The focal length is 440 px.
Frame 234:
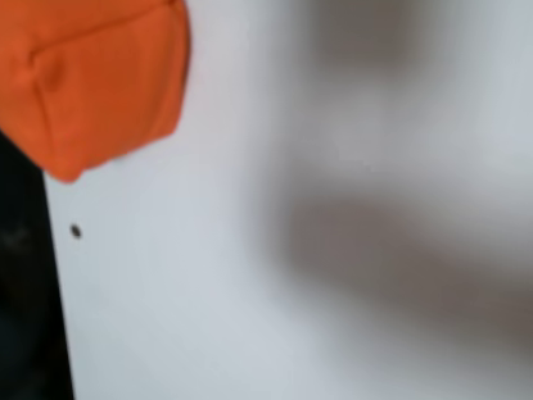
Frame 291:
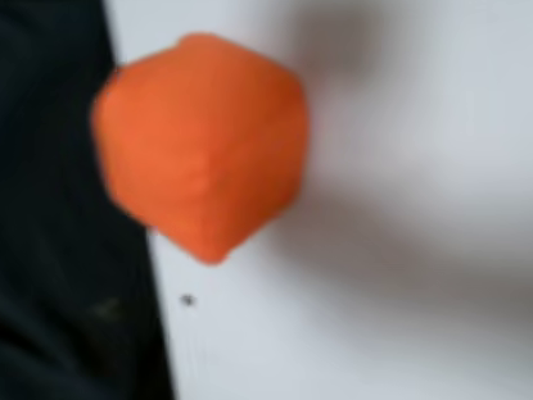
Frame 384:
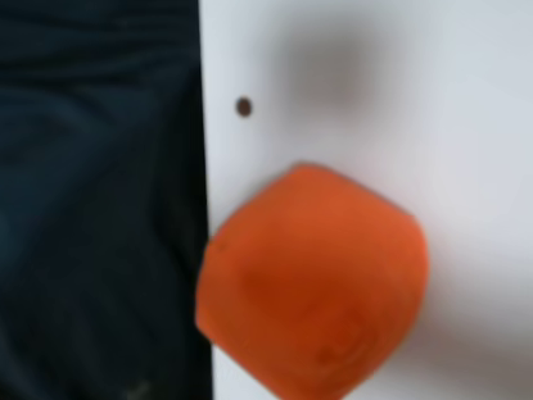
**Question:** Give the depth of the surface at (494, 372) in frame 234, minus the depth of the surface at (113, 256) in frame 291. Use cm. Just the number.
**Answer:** -19.0

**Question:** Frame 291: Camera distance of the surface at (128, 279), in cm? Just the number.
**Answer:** 35.3

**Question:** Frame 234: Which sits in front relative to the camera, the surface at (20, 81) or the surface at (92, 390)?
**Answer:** surface at (20, 81)

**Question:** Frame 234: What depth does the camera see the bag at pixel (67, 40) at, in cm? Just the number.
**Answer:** 13.3

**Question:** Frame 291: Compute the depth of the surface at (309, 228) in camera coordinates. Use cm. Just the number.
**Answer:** 20.1

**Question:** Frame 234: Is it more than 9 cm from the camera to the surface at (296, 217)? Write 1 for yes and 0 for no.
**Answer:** 1

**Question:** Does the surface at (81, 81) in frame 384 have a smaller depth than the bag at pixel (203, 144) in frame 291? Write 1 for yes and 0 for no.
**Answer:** 0

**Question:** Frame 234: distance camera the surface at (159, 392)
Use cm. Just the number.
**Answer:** 25.3

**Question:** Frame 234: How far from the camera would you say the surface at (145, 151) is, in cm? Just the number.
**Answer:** 19.2

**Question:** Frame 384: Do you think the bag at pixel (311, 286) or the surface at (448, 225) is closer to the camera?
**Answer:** bag at pixel (311, 286)

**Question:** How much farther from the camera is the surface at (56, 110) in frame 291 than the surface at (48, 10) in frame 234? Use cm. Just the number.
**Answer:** 15.2

